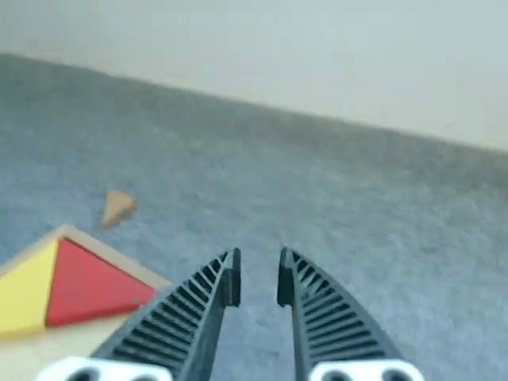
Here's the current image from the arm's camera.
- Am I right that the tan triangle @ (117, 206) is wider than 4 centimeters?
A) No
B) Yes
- A
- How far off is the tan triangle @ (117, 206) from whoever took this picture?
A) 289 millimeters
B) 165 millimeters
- A
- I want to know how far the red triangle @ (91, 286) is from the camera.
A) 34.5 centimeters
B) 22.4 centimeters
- B
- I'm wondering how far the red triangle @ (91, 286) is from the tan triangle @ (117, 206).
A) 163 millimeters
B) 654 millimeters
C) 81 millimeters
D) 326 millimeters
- C
